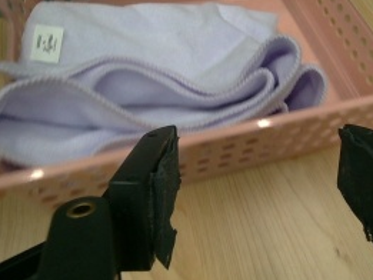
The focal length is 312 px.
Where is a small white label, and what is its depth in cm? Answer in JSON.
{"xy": [46, 43], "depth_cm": 22.4}
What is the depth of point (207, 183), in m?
0.231
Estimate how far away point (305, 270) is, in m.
0.208
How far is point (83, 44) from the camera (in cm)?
23.1
